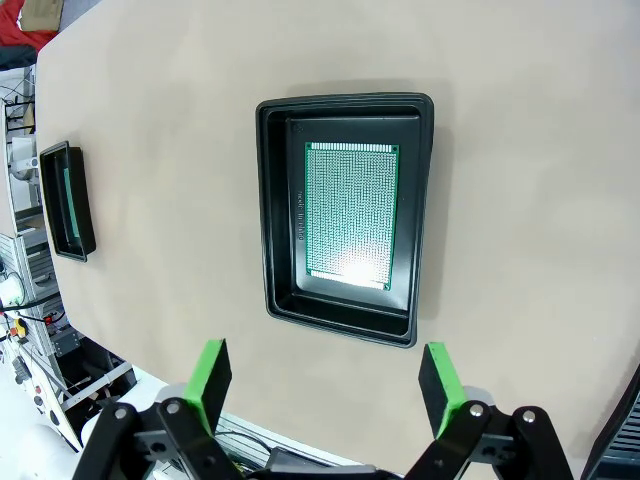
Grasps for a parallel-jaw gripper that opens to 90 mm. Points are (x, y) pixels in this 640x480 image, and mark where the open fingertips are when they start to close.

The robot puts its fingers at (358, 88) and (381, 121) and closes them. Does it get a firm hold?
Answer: No

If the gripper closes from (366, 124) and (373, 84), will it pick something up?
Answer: Yes

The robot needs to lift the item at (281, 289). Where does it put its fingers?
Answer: [[335, 125], [337, 88]]

